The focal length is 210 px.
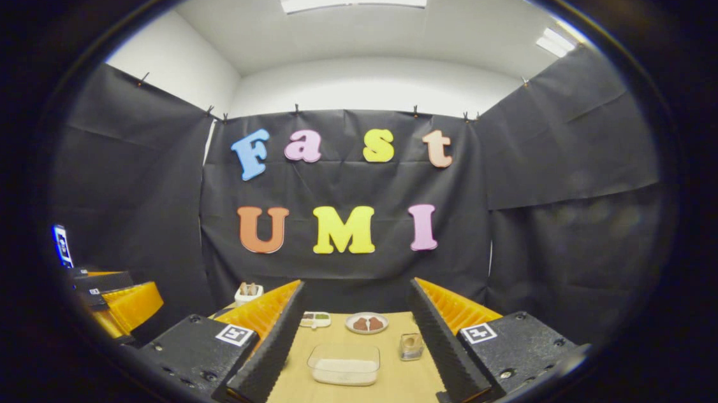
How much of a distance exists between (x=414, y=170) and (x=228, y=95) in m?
2.111

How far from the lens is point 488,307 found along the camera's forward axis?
95.6 cm

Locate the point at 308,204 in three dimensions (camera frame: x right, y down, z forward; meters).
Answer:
(-0.294, 0.021, 1.159)

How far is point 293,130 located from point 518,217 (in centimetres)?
151.9

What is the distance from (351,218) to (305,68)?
2.018 meters

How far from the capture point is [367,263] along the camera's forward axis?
111.2 centimetres

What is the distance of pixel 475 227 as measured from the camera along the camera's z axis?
114.4 centimetres

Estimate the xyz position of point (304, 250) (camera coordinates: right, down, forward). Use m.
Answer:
(-0.309, 0.317, 1.099)

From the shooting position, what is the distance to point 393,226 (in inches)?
45.99

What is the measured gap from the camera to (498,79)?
5.917ft

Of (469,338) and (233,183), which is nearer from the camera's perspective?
(469,338)

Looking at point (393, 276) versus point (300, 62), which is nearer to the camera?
point (393, 276)

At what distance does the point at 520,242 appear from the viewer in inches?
33.75

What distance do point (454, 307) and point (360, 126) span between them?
133.7cm

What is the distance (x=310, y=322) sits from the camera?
2.564ft

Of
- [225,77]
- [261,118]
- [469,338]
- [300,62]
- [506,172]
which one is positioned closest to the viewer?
[469,338]

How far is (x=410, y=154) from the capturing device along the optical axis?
4.178ft

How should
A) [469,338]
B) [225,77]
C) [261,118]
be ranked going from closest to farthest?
[469,338] < [261,118] < [225,77]

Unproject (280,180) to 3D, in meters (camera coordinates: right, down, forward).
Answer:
(-0.470, -0.144, 1.150)

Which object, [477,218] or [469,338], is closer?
[469,338]

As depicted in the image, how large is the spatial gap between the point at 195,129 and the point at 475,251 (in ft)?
6.533

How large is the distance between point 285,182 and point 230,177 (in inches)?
14.18

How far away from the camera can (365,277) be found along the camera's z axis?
108.8 centimetres
